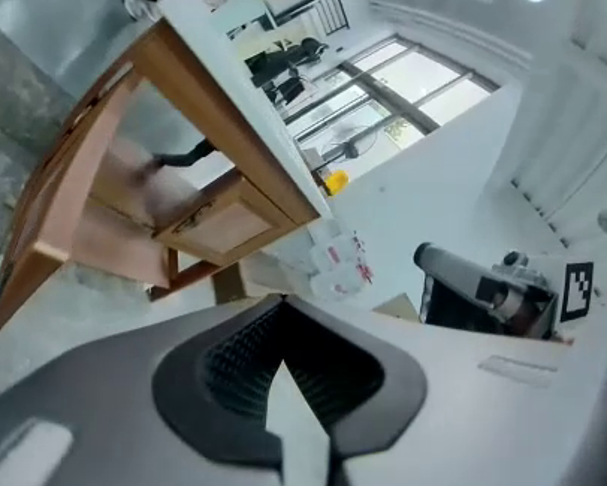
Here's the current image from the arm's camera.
lens-to-pixel (196,208) distance: 1.5 ft.
depth reading for pixel (198,274): 2.5 ft.
pixel (316,12) compared to pixel (281,65), nearer: Pixel (281,65).
farther object (pixel (320,21) | pixel (482,216)): Pixel (320,21).
pixel (407,41) range from camera: 13.1 ft.
